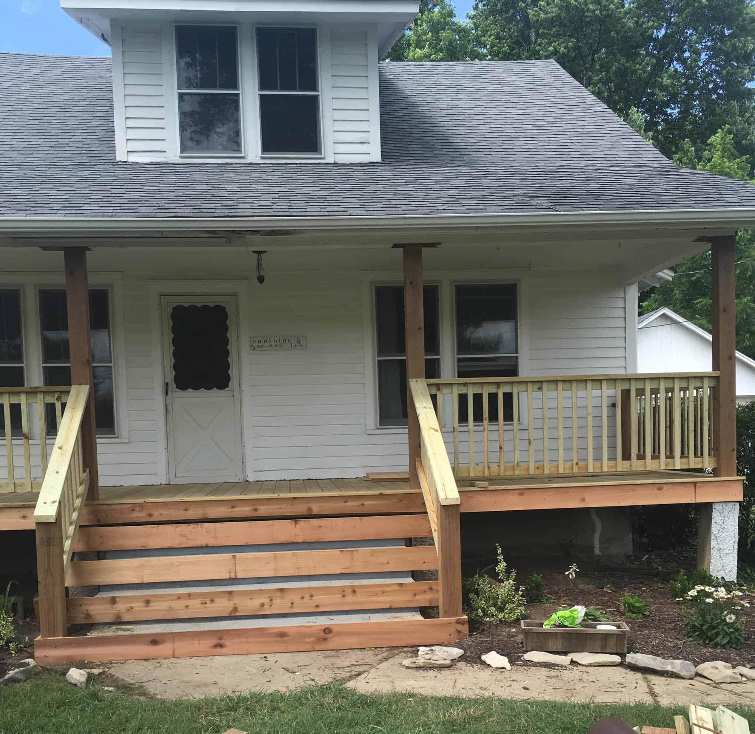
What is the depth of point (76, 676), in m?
4.45
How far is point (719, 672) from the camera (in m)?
4.48
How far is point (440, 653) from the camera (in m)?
4.83
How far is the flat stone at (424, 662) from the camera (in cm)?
465.6
